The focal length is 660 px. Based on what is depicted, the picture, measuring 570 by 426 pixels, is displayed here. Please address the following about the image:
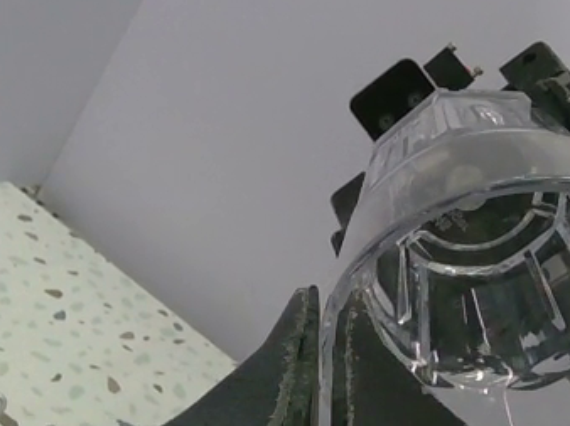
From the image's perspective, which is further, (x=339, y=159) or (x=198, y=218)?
(x=198, y=218)

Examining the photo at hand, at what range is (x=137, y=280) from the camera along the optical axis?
915mm

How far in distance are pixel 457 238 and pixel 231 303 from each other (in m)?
0.704

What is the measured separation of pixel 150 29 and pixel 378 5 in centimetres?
30.9

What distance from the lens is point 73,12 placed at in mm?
802

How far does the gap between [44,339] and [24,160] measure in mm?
324

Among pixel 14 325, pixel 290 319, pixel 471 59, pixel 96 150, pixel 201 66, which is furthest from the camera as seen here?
pixel 96 150

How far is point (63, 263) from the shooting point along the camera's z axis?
798mm

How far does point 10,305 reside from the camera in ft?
2.244

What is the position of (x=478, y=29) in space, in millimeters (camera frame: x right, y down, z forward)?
(218, -208, 715)

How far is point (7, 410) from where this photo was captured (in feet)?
1.855

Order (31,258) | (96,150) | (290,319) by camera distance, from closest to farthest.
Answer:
(290,319)
(31,258)
(96,150)

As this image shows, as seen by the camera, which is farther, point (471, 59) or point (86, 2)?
point (86, 2)

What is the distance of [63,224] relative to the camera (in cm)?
87.9

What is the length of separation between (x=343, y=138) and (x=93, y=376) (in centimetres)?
37.5

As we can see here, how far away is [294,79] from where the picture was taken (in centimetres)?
80.9

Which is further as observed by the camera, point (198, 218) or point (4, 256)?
point (198, 218)

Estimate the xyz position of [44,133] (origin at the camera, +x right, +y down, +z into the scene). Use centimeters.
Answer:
(-30.9, -10.4, 90.0)

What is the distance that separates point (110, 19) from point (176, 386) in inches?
18.37

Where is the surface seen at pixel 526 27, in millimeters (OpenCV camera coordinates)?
(268, -206, 693)

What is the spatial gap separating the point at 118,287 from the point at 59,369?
18.8 centimetres

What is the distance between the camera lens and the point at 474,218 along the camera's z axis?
0.576 feet

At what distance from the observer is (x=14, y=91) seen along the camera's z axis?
0.807 metres
